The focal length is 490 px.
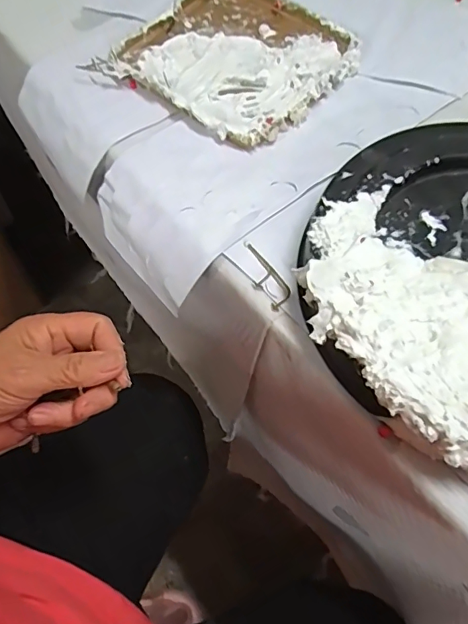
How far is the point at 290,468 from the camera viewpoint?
53.3cm

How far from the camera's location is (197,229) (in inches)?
16.27

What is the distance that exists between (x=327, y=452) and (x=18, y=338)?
265 mm

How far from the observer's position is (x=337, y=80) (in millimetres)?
501

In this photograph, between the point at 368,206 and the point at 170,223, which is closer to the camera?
the point at 368,206

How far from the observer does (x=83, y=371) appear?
0.283 metres

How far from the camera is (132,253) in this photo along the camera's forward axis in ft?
1.487

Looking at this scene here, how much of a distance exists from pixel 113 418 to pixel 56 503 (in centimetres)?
11.0

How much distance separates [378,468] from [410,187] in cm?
22.6

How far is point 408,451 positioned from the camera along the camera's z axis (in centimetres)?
32.9

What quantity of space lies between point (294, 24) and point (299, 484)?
499 mm

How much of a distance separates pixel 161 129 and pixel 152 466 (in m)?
0.346

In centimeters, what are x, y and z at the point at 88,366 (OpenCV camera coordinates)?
(-8.7, 3.3, 28.5)

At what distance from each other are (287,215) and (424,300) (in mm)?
141

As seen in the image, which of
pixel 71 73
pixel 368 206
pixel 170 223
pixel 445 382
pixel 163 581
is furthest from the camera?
pixel 163 581

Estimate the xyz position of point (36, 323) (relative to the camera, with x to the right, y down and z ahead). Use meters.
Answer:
(-0.124, 0.008, 0.302)

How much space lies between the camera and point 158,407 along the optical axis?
560 mm

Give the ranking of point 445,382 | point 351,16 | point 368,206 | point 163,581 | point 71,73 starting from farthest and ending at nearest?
1. point 163,581
2. point 351,16
3. point 71,73
4. point 368,206
5. point 445,382

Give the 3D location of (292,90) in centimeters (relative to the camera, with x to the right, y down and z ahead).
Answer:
(5.6, -21.6, 49.8)

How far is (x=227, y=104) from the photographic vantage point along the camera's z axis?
0.492m

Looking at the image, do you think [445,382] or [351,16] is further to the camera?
[351,16]

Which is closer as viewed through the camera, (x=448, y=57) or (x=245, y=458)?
(x=448, y=57)

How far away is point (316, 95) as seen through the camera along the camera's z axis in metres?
0.490
